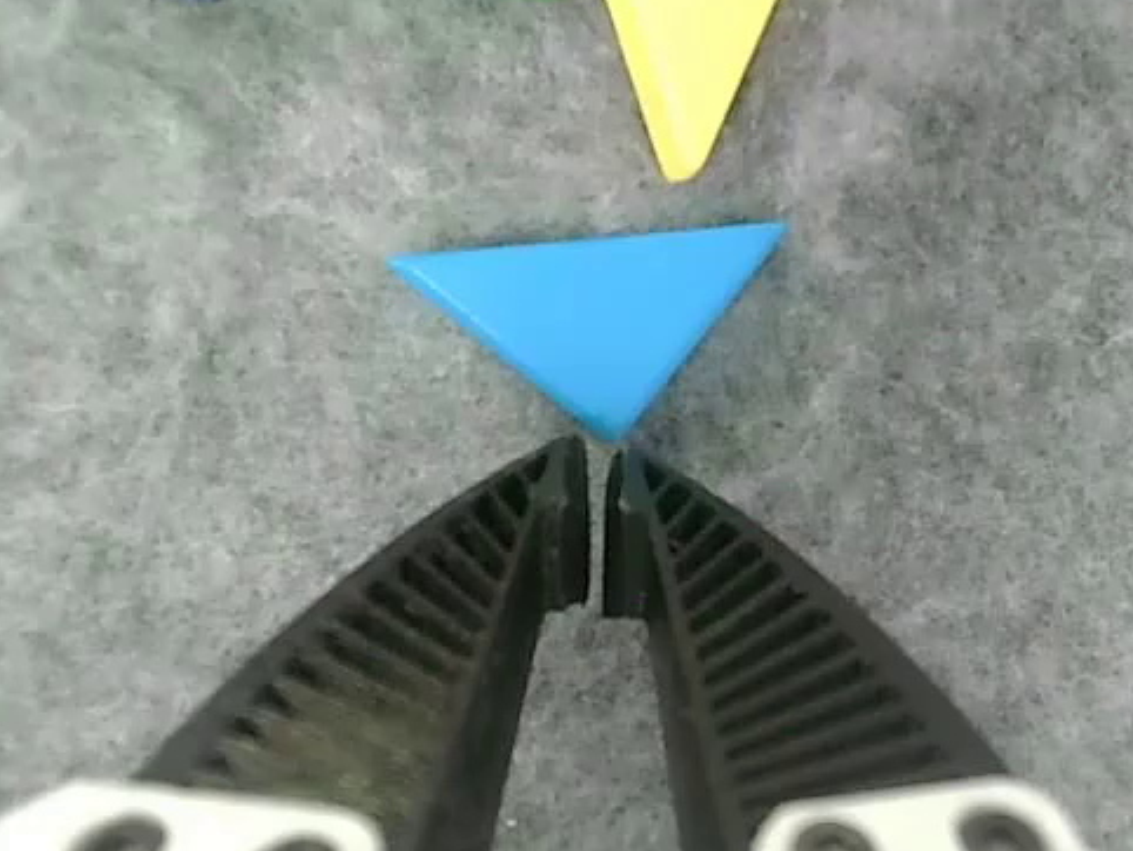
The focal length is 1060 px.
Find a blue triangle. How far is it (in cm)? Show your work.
Location: (598, 311)
Opposite edges: (587, 238), (604, 440)
Apparent span = √((604 - 587)² + (440 - 238)²) = 203 px
Real span ≈ 2.4 cm
Distance from the camera = focal length × real span / apparent span = 1060 × 2.4 / 203 = 12.5 cm
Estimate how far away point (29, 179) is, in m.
0.122
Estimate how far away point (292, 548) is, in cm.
12.5
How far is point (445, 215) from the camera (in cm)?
13.0
